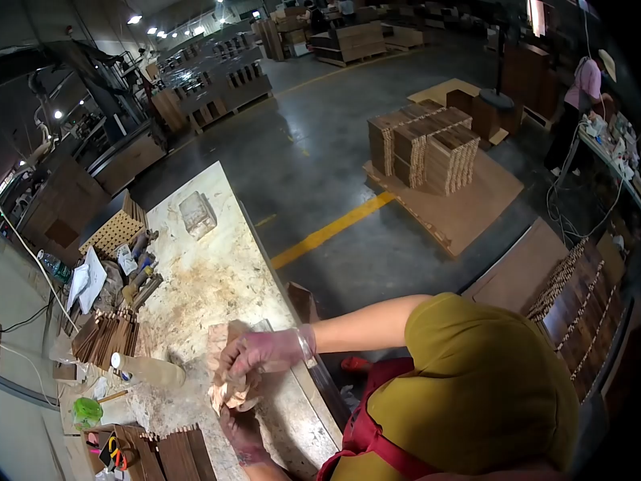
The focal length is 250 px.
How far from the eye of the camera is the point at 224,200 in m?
0.927

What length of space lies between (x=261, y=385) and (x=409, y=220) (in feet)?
4.951

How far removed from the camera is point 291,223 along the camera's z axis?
1.916m

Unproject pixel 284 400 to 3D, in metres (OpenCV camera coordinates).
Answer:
(-0.071, 0.366, 0.471)

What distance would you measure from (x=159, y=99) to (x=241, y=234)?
587.2 centimetres

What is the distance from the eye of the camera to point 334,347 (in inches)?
13.60

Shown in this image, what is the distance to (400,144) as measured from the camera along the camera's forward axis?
1593mm

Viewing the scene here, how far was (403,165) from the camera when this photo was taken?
171.2 centimetres

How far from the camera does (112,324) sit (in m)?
0.581

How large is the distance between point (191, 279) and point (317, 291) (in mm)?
992

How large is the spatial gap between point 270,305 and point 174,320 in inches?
14.18

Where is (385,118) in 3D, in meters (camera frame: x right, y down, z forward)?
(0.508, -0.894, 1.630)

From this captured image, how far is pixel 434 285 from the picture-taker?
56.38 inches

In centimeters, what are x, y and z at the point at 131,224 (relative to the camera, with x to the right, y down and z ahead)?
(-89.6, -7.1, 91.8)

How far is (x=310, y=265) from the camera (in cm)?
170.3

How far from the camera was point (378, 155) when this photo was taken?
5.953 ft

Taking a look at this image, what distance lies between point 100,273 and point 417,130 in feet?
6.635
